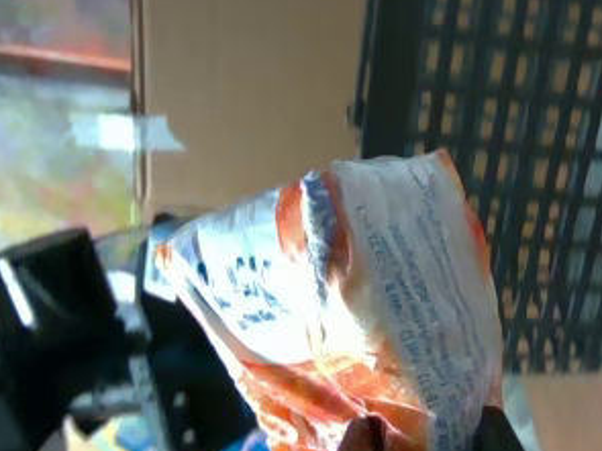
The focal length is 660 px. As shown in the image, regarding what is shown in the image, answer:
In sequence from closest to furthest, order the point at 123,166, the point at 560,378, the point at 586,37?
the point at 586,37, the point at 560,378, the point at 123,166

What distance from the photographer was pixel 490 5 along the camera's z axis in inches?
16.41

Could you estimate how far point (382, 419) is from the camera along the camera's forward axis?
0.081 m

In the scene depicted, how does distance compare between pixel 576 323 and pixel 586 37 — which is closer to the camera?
pixel 586 37

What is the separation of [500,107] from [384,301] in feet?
1.297

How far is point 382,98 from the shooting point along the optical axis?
1.431 ft

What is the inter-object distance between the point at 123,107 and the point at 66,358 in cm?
61.8

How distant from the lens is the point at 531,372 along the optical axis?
0.531m

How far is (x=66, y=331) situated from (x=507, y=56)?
33.3 centimetres

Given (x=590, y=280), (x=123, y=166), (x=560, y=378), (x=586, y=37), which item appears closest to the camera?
(x=586, y=37)

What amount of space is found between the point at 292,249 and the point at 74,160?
1.018 m

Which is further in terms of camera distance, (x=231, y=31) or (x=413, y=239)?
(x=231, y=31)

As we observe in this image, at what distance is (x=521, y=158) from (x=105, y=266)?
29.1 centimetres

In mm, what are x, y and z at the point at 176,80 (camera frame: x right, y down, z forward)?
(-168, -203, 969)

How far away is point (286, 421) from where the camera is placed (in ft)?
0.306

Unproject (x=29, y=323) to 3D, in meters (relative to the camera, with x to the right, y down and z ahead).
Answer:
(-0.164, 0.061, 0.442)

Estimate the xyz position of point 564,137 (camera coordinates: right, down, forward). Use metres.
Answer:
(0.188, -0.063, 0.449)

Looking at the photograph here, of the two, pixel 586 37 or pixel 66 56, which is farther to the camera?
pixel 66 56

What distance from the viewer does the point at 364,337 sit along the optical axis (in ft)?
0.257

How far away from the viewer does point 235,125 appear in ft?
3.195

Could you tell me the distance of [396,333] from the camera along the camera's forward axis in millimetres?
79

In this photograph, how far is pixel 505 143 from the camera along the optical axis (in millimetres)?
452

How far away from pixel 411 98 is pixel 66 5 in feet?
2.287
